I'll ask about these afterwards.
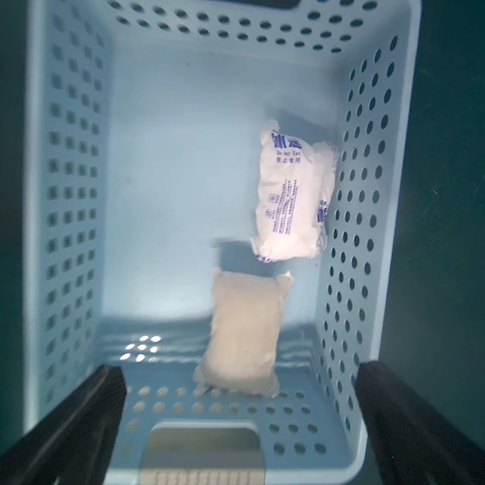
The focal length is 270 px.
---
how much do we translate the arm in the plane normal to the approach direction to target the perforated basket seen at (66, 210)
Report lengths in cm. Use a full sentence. Aiming the tool tip at the perforated basket seen at (66, 210) without moving forward requires 11.6 centimetres to the left and 1.6 centimetres up.
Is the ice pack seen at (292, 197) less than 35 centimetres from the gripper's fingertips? yes
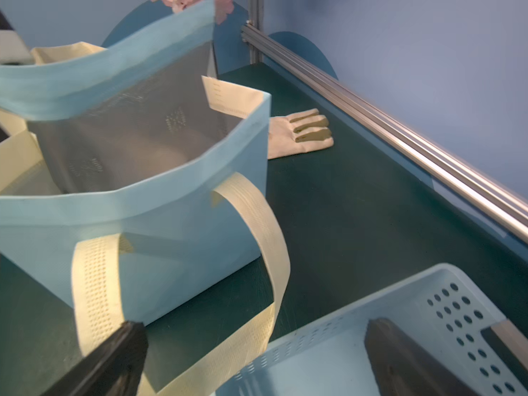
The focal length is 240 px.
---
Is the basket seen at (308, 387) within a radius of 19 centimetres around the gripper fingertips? no
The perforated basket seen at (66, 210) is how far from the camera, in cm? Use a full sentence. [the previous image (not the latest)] The distance between the camera and the perforated basket seen at (66, 210) comes out to 18.5 centimetres.
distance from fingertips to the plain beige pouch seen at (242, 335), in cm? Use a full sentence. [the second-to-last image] The distance from the fingertips to the plain beige pouch seen at (242, 335) is 12.6 centimetres.
